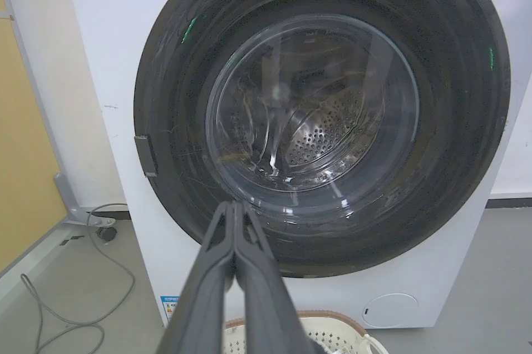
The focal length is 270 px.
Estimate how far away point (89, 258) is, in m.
0.95
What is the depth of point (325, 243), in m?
0.46
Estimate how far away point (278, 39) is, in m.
0.36
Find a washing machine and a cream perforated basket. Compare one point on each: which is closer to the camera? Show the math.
Washing machine: pixel (316, 109), depth ≈ 42.6 cm
Cream perforated basket: pixel (330, 328), depth ≈ 49.7 cm
Comparison: 42.6 < 49.7
Answer: washing machine
